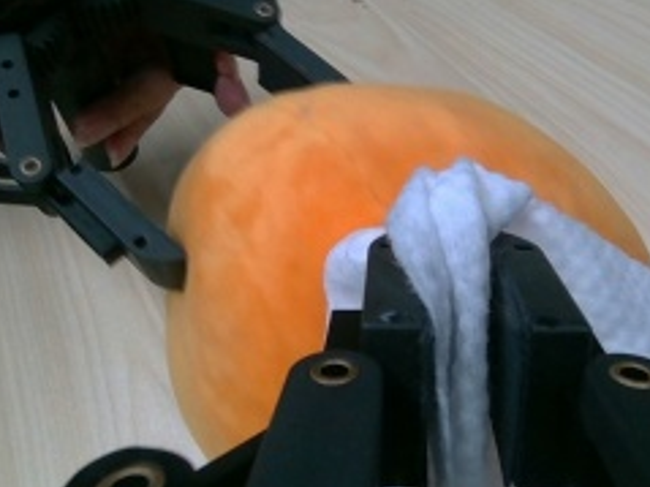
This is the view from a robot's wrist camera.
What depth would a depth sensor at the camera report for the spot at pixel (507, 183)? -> 9.6 cm
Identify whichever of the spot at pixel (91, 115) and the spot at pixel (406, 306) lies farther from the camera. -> the spot at pixel (91, 115)
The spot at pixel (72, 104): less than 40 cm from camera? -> yep
